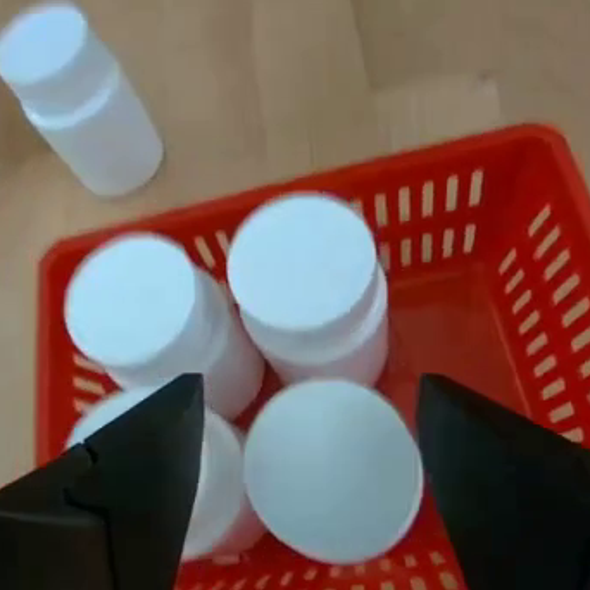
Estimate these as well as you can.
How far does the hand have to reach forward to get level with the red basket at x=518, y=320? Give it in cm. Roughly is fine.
6 cm.

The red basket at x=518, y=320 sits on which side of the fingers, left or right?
Right.

